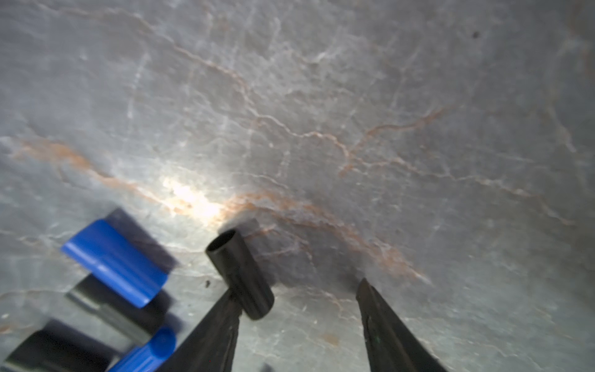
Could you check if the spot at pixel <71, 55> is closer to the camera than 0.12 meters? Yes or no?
Yes.
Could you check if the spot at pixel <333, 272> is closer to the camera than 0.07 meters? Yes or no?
No.
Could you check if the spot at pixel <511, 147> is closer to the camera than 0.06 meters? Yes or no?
No.
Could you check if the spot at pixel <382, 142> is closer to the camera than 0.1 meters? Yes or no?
Yes.
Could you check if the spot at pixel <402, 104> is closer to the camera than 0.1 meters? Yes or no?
Yes.
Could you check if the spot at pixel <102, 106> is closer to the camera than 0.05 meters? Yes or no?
No.
